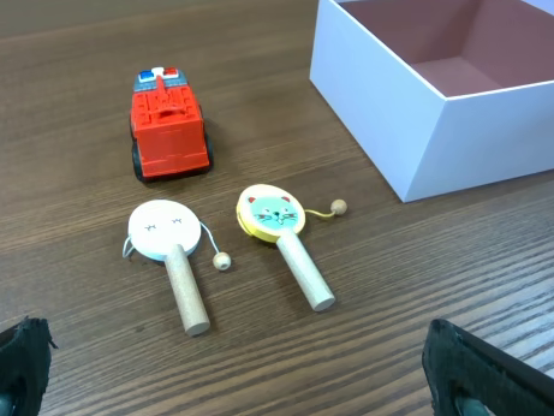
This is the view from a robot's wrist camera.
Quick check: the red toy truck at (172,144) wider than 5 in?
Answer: no
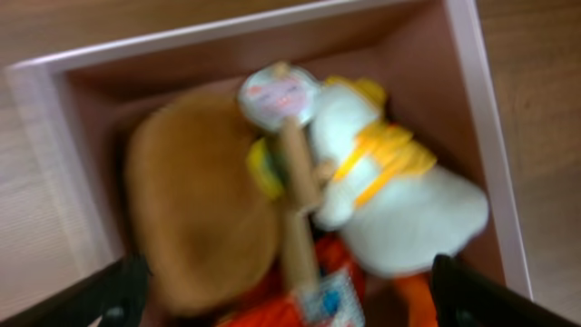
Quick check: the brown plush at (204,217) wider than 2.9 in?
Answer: no
